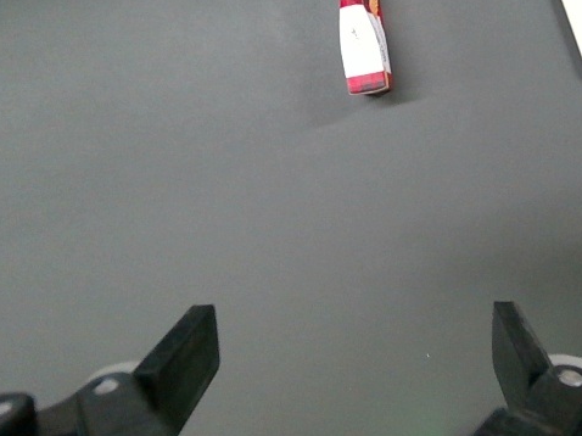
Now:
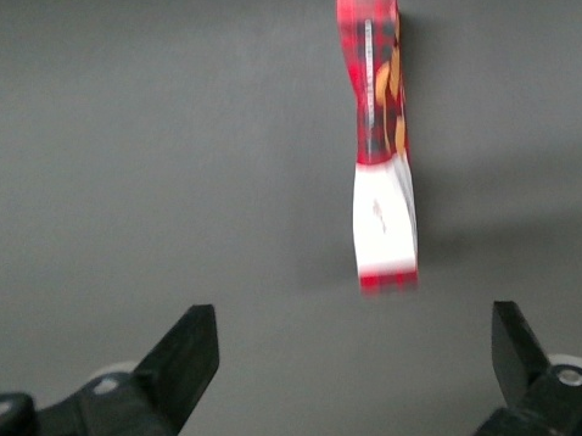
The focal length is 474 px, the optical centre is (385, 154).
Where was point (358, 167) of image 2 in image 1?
[341, 9]
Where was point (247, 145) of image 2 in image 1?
[269, 23]
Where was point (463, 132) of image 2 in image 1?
[419, 2]
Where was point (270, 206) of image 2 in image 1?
[288, 65]
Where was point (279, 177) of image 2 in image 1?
[293, 44]
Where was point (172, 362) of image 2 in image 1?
on the gripper
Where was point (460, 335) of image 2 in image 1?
[428, 148]
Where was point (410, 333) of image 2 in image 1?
[393, 149]
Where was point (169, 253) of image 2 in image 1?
[221, 104]
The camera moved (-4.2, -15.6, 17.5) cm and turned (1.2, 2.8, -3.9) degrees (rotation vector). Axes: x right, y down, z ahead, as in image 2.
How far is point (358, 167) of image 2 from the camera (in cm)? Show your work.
Same point in image 1: (341, 9)
Lens distortion: small
With the camera's turn undone = (341, 9) rotated by (-1.2, -2.8, 3.9) degrees = (328, 16)
Disparity in y = 16 - 167 = -151 px
Pixels from centre = 16 - 154 = -138 px
Depth = (focal length * move down - pixels from centre * move ahead) / disparity = (474 * (-15.6) - (-138) * 17.5) / (-151) = (-7394.4 - (-2415)) / (-151) = -4979.4 / (-151) = 33.0 cm
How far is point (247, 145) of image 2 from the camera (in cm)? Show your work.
Same point in image 1: (269, 23)
Lens distortion: small
With the camera's turn undone = (269, 23) rotated by (-1.2, -2.8, 3.9) degrees = (254, 24)
Disparity in y = 24 - 145 = -121 px
Pixels from centre = 24 - 154 = -130 px
Depth = (focal length * move down - pixels from centre * move ahead) / disparity = (474 * (-15.6) - (-130) * 17.5) / (-121) = (-7394.4 - (-2275)) / (-121) = -5119.4 / (-121) = 42.3 cm
